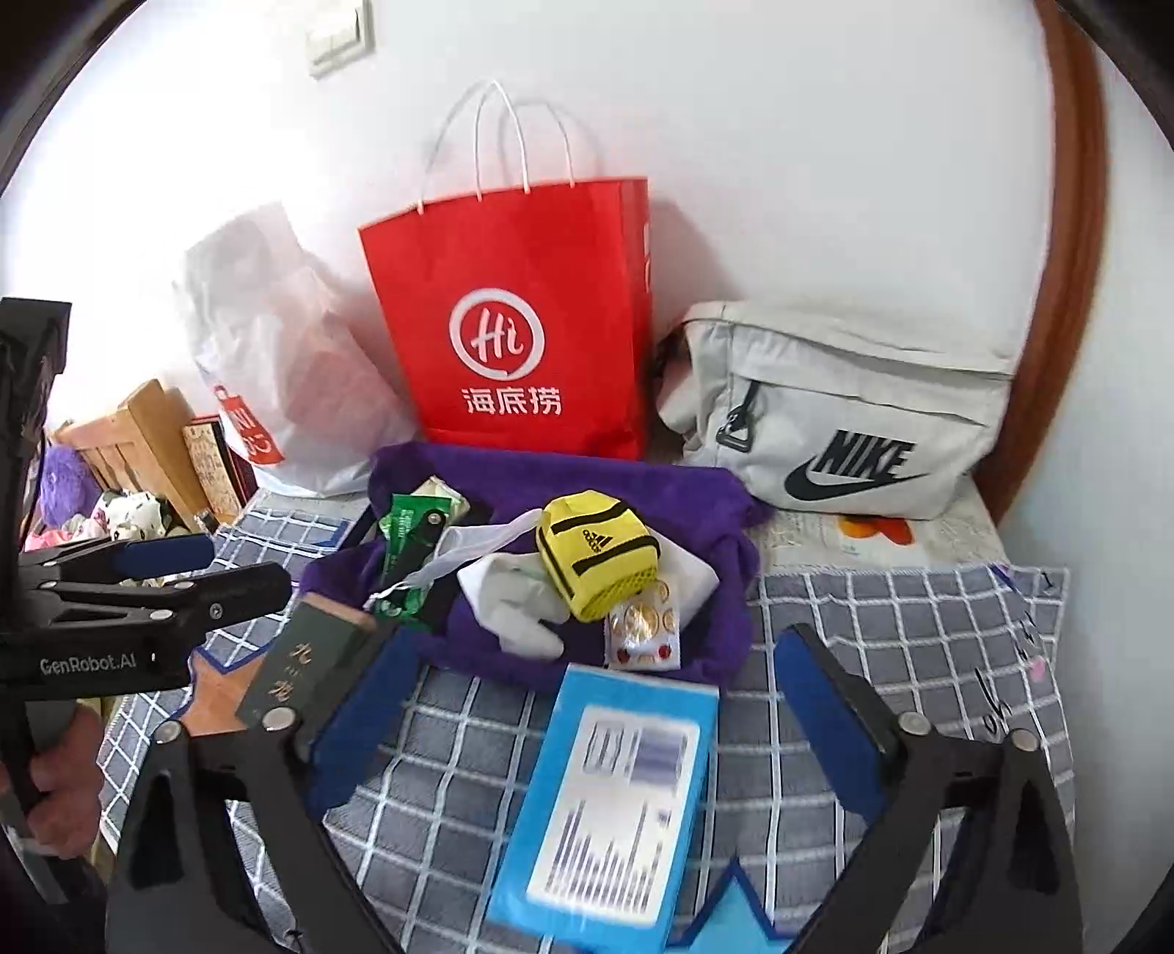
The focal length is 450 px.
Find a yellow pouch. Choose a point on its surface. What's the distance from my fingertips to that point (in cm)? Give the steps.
Where the fingertips would meet: at (600, 624), depth ≈ 12.9 cm
Yellow pouch: at (595, 564), depth ≈ 28.6 cm
Forward = object depth − fingertip depth = 28.6 − 12.9 = 15.7 cm
Right of the fingertips ≈ -0.2 cm
Down from the fingertips ≈ 0.5 cm
Total distance = √(forward² + right² + down²) = √(15.7² + (-0.2)² + 0.5²) = 15.7 cm
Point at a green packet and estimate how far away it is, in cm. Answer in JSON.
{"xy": [396, 541], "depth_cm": 36.4}
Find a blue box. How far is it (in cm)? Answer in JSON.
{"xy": [623, 793], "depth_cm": 19.2}
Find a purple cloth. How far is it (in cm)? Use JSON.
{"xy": [660, 485], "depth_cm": 40.1}
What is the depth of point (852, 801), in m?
0.07
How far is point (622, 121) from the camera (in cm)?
30.5
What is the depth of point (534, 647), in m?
0.29
